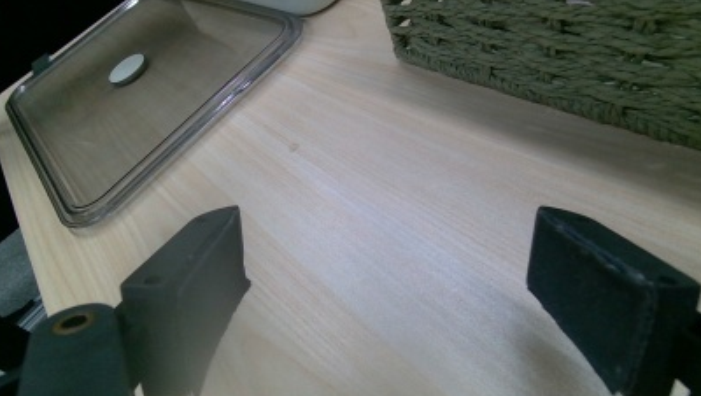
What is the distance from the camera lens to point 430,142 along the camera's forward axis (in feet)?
0.575

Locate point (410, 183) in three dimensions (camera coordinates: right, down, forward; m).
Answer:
(0.026, -0.006, 0.167)

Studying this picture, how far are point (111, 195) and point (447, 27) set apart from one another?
20.7 centimetres

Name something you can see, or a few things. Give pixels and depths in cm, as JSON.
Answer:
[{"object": "basket", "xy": [575, 53], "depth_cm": 13.8}, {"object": "lid", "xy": [156, 99], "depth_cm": 28.7}]

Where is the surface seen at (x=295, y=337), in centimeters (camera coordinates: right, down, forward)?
(-2.1, 5.3, 14.5)

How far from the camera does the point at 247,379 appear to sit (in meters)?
0.142

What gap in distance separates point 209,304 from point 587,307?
0.076 meters

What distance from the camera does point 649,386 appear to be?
64 mm

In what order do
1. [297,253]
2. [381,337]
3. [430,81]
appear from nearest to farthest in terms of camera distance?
1. [381,337]
2. [297,253]
3. [430,81]

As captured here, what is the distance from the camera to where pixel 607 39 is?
0.126m

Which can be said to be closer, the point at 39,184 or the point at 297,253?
the point at 297,253

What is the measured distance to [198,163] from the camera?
0.226 meters

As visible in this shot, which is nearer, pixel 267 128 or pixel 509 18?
pixel 509 18

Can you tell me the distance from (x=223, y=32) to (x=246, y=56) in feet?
0.186

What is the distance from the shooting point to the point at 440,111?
0.184 m

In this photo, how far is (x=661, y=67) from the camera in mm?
121

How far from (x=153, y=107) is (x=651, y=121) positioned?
296 mm

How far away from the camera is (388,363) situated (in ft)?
0.421
